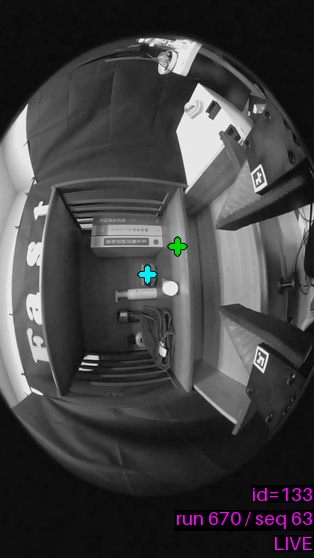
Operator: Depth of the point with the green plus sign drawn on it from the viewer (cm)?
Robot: roughly 39.8 centimetres
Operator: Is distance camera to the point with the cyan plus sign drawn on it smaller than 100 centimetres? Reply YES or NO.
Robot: YES
